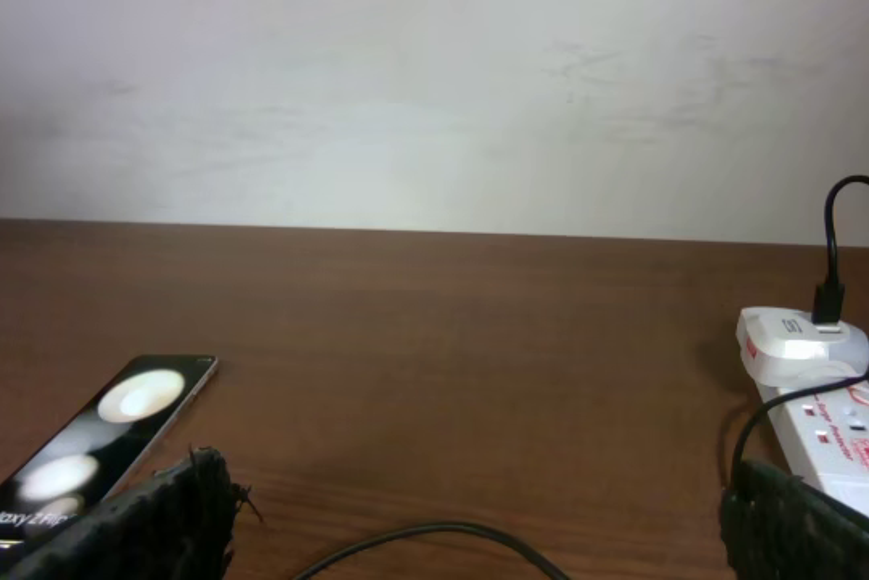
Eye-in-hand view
The left-right offset of the small black rectangular phone with respect to the end effector is 26 cm left.
Judging by eye, the small black rectangular phone is 32 cm from the camera.
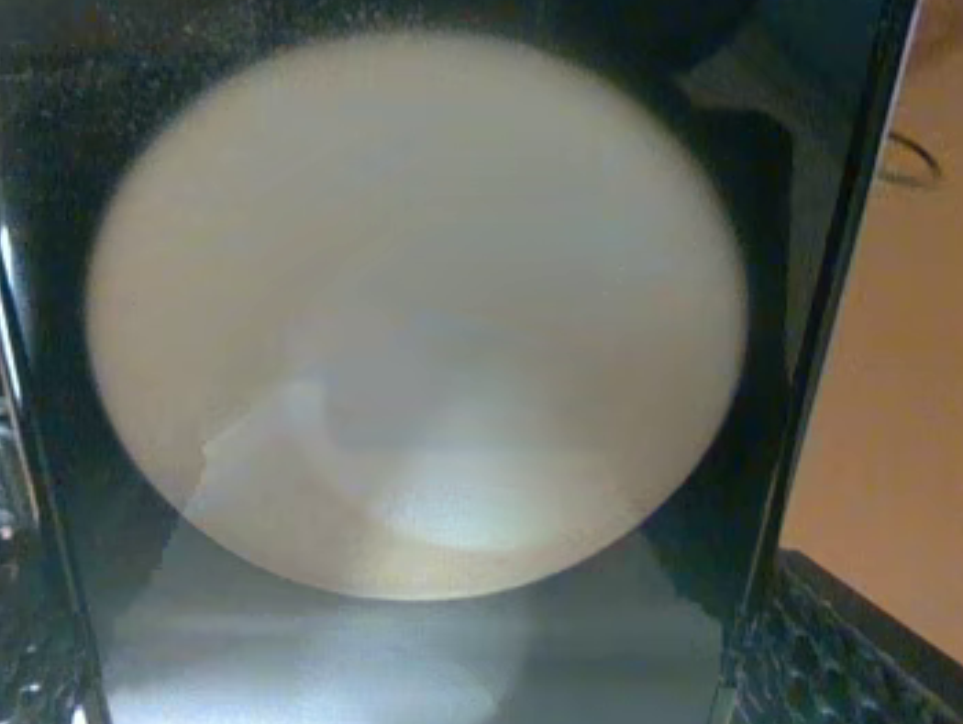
Judging by eye, the small black rectangular phone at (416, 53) is 7 cm from the camera.
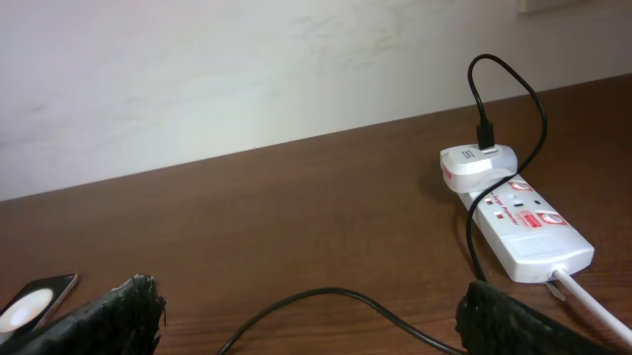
Judging by eye, the small black rectangular phone is 37 cm from the camera.
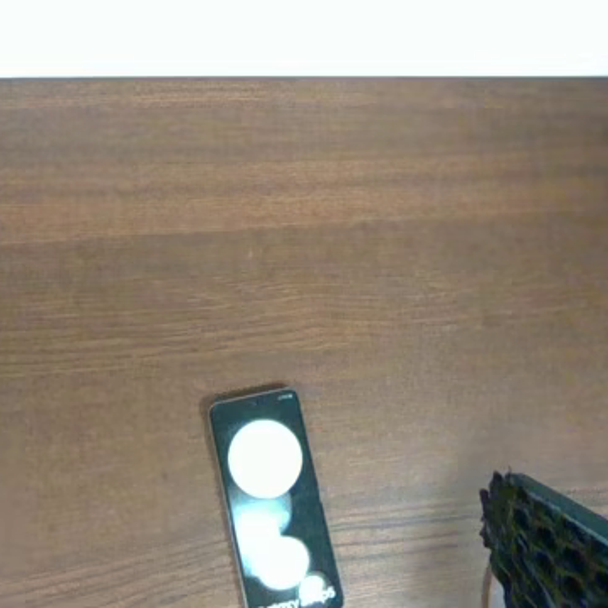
Judging by eye, the small black rectangular phone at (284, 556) is 40 cm from the camera.
